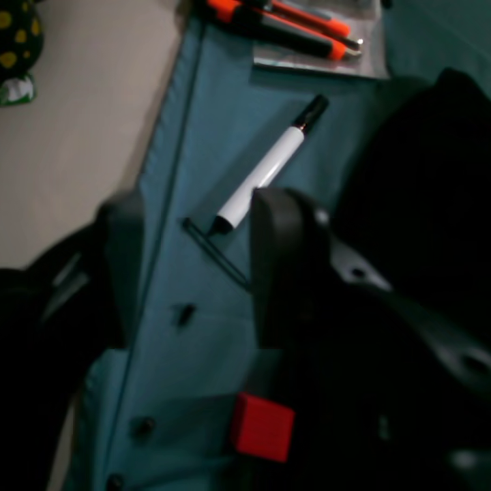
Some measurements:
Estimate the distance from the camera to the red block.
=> About 22.2 cm
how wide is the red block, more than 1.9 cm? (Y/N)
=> Y
